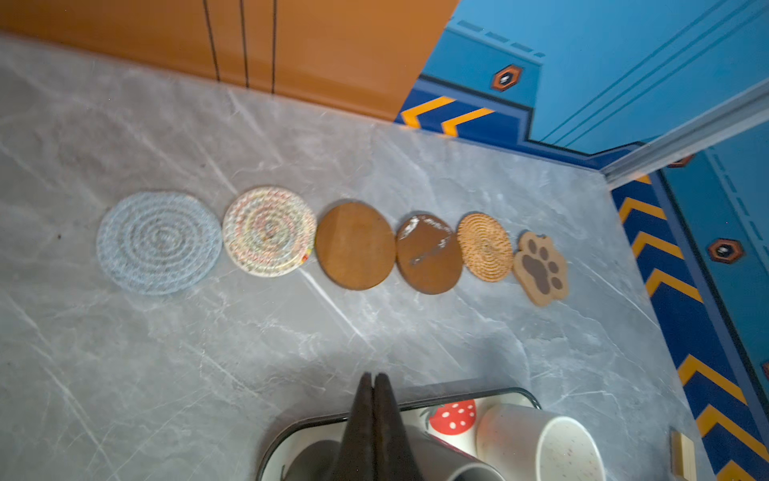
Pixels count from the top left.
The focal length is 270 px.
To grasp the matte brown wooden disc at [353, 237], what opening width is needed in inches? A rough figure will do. 4 in
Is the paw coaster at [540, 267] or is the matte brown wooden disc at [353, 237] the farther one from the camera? the paw coaster
